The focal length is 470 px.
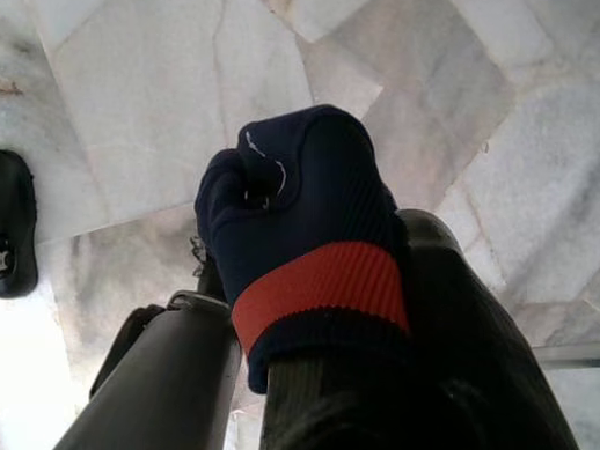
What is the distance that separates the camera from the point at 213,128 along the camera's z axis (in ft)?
2.06

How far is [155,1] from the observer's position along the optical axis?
1.970 ft

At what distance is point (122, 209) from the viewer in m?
0.63

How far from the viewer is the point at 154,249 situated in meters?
0.64

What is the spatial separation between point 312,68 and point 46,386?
22.86 inches

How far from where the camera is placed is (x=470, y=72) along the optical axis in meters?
0.66

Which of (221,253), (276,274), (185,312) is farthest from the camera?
(185,312)

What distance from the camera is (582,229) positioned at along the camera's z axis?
0.71 metres

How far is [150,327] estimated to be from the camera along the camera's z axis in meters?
0.26

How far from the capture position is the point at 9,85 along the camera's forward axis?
0.60 m

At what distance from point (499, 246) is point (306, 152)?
2.262ft

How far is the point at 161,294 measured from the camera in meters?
0.66

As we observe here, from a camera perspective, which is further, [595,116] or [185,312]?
[595,116]

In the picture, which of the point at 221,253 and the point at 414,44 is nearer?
the point at 221,253

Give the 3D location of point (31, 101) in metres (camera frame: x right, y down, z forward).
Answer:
(-0.344, -0.159, 0.606)

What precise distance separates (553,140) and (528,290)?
230mm

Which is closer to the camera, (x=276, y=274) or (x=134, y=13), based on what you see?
(x=276, y=274)

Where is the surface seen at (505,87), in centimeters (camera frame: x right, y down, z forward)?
(29.2, -19.6, 66.5)

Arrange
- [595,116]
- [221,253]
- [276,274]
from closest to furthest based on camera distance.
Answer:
1. [276,274]
2. [221,253]
3. [595,116]

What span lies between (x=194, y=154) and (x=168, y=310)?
1.226ft

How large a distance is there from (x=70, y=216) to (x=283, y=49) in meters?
0.36

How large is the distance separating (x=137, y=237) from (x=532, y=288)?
1.944ft

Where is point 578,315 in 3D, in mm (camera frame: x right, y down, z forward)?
(441, 143, 733)
